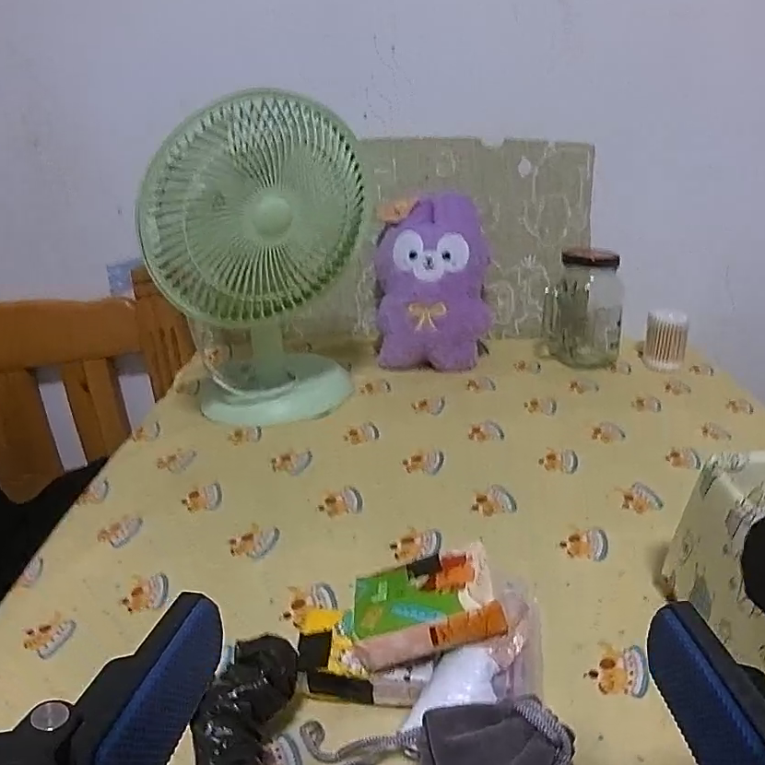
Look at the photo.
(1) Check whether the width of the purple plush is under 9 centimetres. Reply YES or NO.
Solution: NO
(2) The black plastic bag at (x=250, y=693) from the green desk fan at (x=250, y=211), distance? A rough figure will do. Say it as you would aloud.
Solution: Thirty-seven centimetres
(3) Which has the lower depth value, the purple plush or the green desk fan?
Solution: The green desk fan
